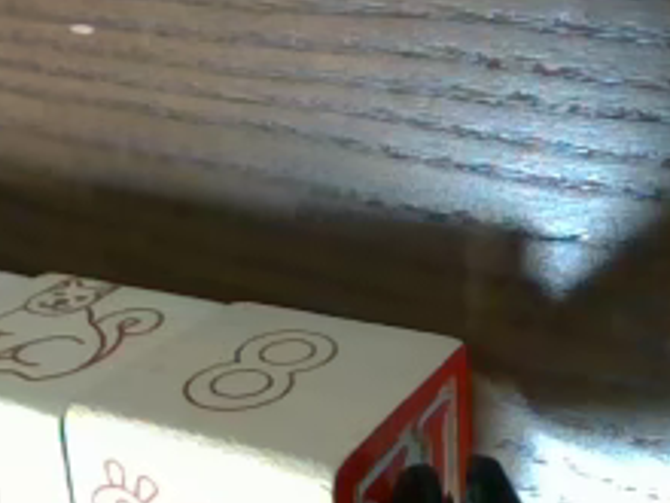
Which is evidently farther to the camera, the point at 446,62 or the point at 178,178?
the point at 178,178

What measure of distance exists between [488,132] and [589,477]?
3.9cm

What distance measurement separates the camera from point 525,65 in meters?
0.095

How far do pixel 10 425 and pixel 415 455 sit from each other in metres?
0.041

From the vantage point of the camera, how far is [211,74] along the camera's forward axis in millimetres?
114

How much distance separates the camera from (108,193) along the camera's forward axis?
128 mm

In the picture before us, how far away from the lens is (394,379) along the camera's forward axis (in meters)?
0.101

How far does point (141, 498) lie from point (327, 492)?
2.1 centimetres

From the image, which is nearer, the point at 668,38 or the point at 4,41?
the point at 668,38

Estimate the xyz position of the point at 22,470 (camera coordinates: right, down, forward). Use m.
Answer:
(-0.031, 0.022, 0.105)

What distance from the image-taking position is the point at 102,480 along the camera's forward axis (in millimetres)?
100

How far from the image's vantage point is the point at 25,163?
133 millimetres

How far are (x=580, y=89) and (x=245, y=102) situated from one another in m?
0.039

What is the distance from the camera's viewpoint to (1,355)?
113 mm

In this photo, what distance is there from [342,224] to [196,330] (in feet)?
0.068

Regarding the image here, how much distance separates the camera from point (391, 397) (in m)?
0.097

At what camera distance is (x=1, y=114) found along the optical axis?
0.133 metres

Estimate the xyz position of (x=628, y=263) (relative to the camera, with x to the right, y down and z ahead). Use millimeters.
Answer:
(29, 1, 96)

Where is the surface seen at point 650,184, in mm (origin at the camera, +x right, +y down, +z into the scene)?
(30, -6, 92)
